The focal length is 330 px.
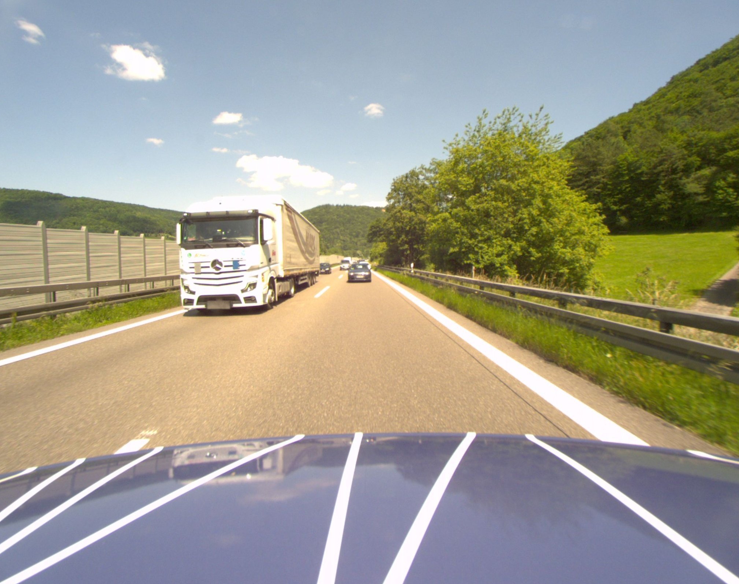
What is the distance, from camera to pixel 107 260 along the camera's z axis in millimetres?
15626

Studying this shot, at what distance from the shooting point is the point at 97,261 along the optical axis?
15.0 meters

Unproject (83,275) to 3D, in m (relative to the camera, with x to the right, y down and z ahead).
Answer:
(-12.62, -0.73, 14.27)

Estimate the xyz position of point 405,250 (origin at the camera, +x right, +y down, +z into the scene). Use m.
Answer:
(5.23, -6.05, 47.93)

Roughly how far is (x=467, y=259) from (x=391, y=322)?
13.1m

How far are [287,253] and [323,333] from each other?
6.46m

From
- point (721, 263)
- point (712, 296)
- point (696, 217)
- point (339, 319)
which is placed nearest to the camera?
point (339, 319)

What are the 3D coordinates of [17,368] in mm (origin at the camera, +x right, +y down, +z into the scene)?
(-6034, 1306, 5640)

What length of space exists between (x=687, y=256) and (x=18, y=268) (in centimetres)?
7658

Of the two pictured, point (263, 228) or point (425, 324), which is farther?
point (263, 228)

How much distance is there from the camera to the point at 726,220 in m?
75.8

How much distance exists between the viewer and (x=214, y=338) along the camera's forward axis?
7.58 metres

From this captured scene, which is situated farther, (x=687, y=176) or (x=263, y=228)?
(x=687, y=176)

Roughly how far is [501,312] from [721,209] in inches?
3883

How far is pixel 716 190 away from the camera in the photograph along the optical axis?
240ft

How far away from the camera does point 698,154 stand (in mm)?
77346

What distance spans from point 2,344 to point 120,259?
11.5 m

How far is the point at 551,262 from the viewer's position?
69.1 ft

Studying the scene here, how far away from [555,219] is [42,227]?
23694 mm

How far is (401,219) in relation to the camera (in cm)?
4471

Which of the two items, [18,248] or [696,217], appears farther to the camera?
[696,217]

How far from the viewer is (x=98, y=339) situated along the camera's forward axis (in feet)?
25.5

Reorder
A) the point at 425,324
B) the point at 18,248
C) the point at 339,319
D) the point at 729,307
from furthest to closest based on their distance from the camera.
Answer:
the point at 729,307 → the point at 18,248 → the point at 339,319 → the point at 425,324
